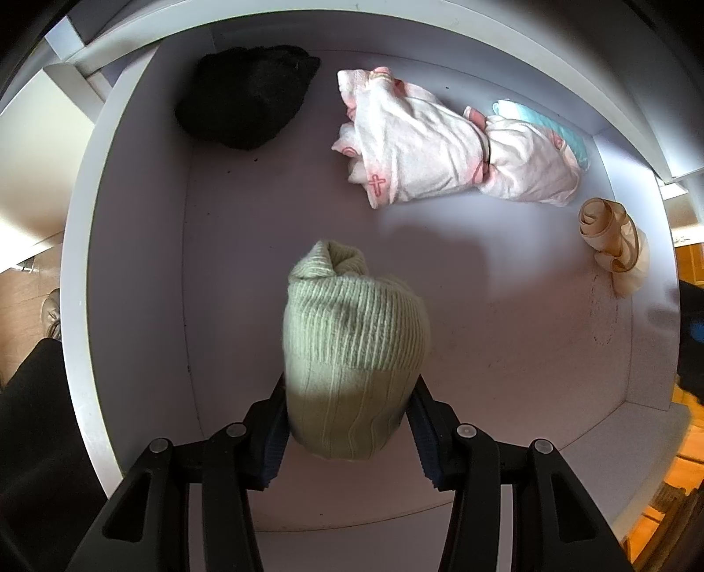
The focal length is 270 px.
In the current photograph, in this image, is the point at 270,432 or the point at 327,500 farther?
the point at 327,500

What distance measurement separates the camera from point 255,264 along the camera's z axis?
0.145 meters

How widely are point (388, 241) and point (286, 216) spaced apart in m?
0.060

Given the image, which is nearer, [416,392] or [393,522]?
[416,392]

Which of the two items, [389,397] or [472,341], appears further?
[472,341]

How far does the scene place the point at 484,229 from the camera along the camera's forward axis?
157 millimetres

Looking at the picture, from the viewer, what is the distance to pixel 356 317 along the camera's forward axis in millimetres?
77

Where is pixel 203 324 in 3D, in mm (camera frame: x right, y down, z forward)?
(-85, 11, 142)

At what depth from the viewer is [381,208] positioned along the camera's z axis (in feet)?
0.496

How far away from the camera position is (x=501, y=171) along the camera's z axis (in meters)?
0.127

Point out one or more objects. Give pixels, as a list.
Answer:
- white drawer (132, 273)

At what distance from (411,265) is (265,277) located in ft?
0.270

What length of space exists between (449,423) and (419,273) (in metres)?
0.095

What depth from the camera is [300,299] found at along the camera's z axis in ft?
0.270

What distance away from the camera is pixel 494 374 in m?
0.154

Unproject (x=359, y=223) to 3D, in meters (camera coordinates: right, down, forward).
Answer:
(0.006, -0.047, 0.150)

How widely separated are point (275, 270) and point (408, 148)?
0.097 m

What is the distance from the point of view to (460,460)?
6.1cm
